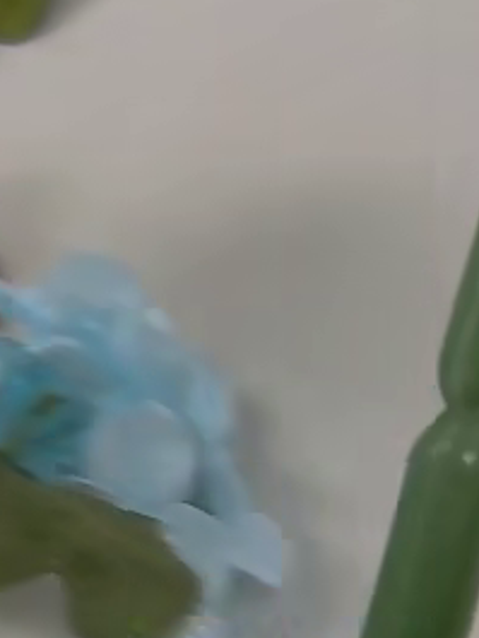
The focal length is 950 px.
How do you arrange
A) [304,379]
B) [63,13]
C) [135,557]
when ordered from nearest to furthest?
[135,557] < [304,379] < [63,13]

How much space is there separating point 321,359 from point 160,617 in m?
0.108

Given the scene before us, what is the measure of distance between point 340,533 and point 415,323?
6.7 centimetres

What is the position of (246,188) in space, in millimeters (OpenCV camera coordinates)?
(2, -44, 339)

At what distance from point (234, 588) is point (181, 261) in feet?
0.390

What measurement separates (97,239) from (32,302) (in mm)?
108

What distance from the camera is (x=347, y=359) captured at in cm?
29.6

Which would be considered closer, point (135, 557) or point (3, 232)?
point (135, 557)

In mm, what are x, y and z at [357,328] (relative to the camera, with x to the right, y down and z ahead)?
(37, 4, 298)

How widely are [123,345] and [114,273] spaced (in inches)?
2.19

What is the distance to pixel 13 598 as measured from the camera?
0.328m

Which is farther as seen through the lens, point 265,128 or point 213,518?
point 265,128

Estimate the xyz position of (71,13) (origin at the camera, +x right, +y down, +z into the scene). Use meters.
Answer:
(-0.071, -0.126, 0.418)

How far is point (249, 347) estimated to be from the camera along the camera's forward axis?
0.316 meters

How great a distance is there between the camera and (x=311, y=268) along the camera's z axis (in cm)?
31.5

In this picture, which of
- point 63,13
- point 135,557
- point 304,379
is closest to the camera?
point 135,557

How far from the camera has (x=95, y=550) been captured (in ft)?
0.736

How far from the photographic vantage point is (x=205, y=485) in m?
0.257

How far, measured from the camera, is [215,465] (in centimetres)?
26.2

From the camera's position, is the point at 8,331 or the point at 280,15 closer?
the point at 8,331

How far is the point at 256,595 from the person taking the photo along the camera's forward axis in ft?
0.927

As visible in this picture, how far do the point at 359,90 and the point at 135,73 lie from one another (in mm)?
100

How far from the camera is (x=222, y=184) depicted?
1.132 feet
